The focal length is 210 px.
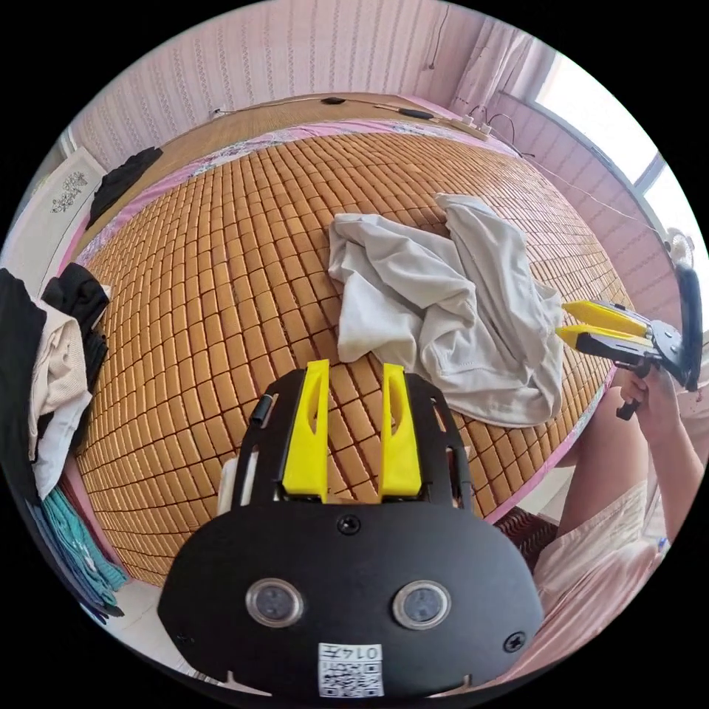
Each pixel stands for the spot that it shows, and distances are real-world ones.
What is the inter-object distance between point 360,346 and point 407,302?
0.09 m

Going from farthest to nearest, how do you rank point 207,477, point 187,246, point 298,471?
point 187,246 > point 207,477 > point 298,471

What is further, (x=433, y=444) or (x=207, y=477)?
(x=207, y=477)

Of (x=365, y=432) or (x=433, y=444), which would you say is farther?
(x=365, y=432)

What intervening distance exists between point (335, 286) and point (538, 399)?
1.060 feet

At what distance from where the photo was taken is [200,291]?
0.772 feet

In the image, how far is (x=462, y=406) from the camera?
0.22m

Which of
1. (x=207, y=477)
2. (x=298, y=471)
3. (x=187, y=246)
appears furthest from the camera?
(x=187, y=246)

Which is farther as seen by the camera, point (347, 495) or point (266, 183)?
point (266, 183)

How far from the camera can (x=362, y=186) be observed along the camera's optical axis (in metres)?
0.30

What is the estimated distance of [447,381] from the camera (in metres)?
0.22

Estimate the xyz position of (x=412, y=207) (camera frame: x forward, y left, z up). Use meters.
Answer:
(0.298, -0.099, 0.269)

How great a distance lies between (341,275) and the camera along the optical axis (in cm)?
24.8

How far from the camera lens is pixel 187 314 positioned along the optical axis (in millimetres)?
225

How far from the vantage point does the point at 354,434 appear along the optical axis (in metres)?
0.21

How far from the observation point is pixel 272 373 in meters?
0.22

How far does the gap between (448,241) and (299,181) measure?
0.995 feet

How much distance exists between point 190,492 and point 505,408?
406 millimetres

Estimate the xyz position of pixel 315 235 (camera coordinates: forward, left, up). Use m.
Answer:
(0.271, 0.060, 0.186)

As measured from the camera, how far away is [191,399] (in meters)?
0.20

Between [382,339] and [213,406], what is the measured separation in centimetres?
20.3

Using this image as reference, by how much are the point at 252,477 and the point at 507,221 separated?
574 millimetres

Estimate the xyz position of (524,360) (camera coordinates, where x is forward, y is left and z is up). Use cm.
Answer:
(23.2, -23.3, 0.2)
